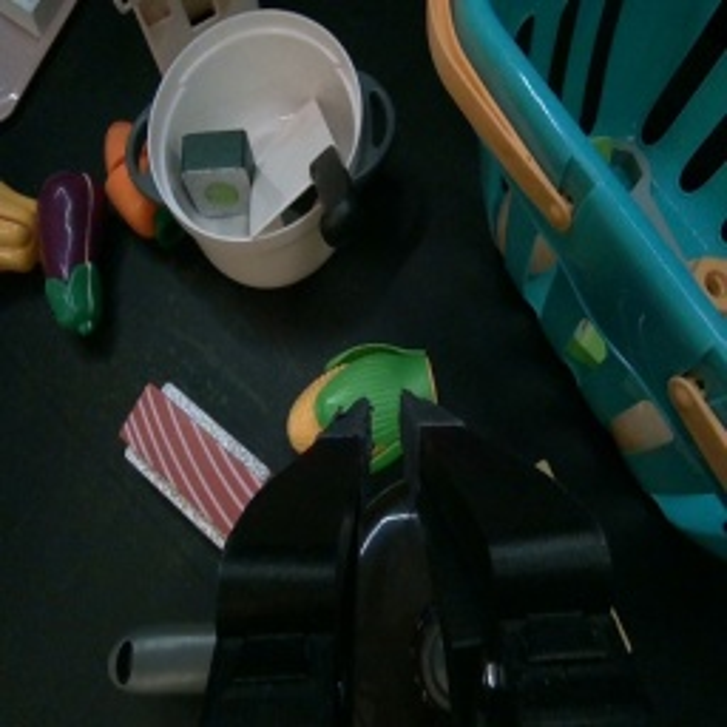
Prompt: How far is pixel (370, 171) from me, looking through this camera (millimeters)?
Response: It's 240 millimeters away.

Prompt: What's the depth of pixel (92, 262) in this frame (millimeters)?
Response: About 266 millimeters from the camera.

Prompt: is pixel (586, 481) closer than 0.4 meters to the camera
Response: Yes.

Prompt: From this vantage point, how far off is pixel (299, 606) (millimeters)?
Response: Roughly 70 millimeters from the viewpoint.

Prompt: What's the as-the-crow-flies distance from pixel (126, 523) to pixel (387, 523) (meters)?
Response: My estimate is 0.15 meters.

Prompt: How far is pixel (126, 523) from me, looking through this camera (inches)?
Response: Its depth is about 10 inches.

